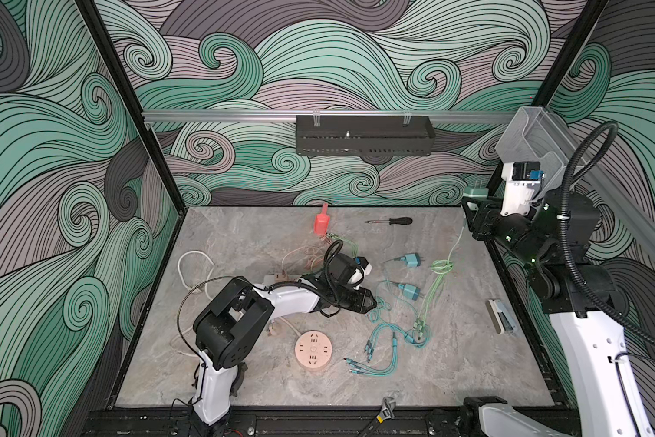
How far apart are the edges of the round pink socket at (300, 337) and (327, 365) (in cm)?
10.5
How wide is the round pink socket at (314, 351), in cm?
10.4
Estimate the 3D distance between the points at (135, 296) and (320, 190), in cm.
72.1
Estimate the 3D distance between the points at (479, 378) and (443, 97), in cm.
79.9
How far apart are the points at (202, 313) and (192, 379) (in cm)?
41.0
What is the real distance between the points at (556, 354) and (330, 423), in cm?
66.8
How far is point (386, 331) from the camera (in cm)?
91.8
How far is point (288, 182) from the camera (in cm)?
118.0
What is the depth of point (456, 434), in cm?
74.0
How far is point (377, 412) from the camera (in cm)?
77.5
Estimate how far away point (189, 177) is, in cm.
116.9
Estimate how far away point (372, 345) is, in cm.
89.2
